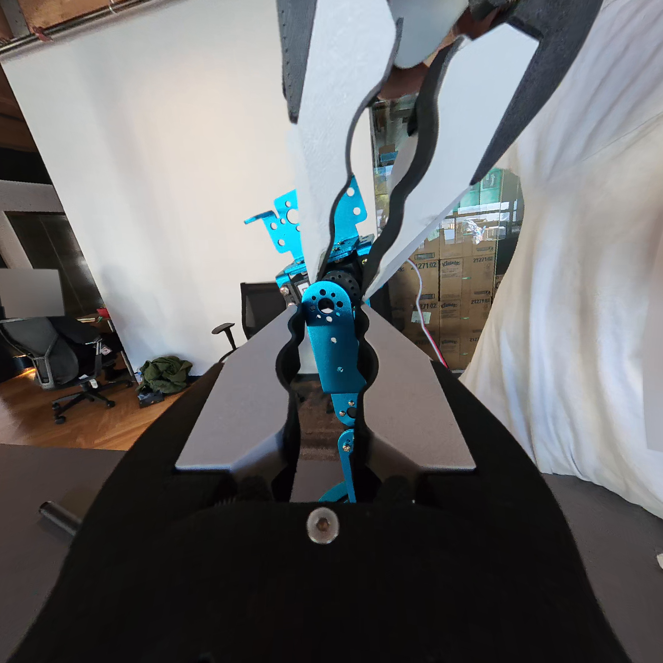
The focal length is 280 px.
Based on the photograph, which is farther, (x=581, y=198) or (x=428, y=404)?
(x=581, y=198)

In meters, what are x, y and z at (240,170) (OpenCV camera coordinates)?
(-0.699, -1.237, 2.136)

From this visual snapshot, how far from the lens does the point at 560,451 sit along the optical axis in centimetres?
32.8

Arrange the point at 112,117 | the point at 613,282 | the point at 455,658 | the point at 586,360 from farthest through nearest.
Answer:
the point at 112,117 → the point at 586,360 → the point at 613,282 → the point at 455,658

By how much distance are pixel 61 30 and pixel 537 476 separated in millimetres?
3482

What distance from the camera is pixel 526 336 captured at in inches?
12.93

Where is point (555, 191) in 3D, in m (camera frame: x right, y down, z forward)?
(0.219, -0.137, 0.272)

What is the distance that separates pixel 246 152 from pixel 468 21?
2.429 m

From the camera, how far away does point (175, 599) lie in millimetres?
42

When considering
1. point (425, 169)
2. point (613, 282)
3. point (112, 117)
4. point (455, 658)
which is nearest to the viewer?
point (455, 658)

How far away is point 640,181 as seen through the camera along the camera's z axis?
21.8cm

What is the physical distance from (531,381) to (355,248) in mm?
299

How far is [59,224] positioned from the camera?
4.664 meters

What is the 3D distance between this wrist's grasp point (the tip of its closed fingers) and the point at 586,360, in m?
0.283

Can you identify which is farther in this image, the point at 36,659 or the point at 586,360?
the point at 586,360

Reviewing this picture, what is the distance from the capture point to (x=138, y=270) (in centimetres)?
265.9

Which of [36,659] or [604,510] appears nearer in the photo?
[36,659]

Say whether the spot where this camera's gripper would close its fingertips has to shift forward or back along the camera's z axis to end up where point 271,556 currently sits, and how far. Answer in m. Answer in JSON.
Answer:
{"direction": "back", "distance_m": 0.106}

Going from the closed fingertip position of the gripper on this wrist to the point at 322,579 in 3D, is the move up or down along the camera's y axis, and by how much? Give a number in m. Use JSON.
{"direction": "down", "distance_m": 0.053}

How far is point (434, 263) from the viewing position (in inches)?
89.13

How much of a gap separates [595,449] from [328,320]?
34.7 cm

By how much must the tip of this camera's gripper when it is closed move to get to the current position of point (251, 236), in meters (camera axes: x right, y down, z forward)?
(-0.670, -0.777, 2.171)

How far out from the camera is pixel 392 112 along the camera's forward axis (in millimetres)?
2247

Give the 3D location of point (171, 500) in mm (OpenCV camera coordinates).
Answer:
(-33, 35, 58)

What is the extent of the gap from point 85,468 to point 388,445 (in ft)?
1.996

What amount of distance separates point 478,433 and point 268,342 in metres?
0.073

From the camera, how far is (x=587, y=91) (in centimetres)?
23.2
